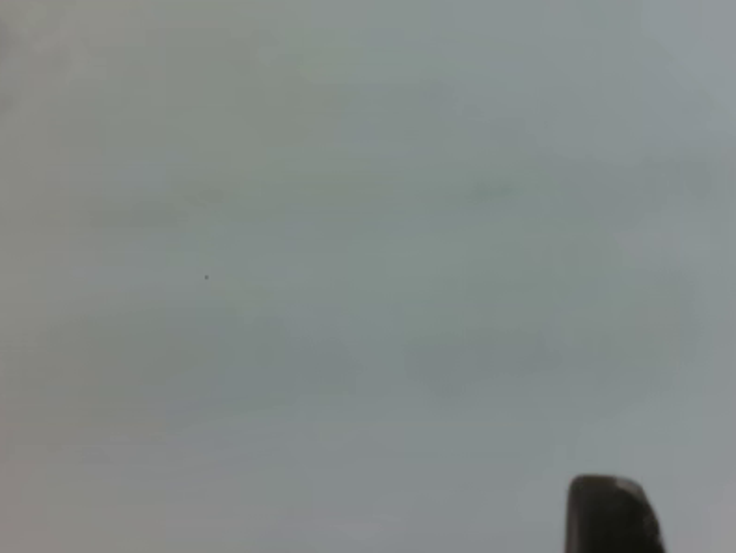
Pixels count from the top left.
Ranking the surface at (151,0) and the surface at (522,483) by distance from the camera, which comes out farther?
The surface at (151,0) is deeper.

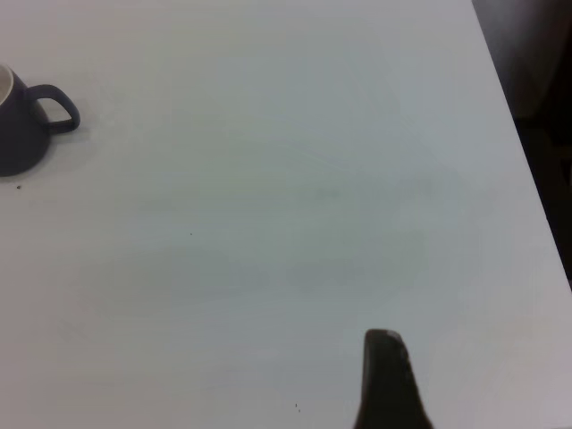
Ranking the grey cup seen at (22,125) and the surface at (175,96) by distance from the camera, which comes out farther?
The surface at (175,96) is deeper.

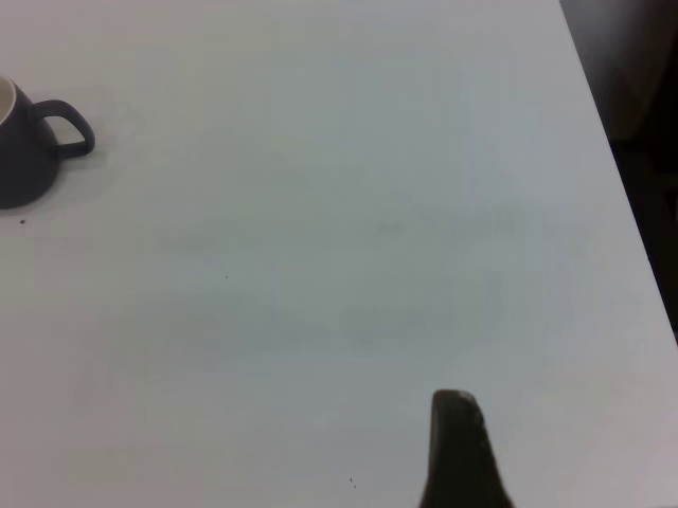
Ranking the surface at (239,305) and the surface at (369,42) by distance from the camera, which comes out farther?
The surface at (369,42) is deeper.

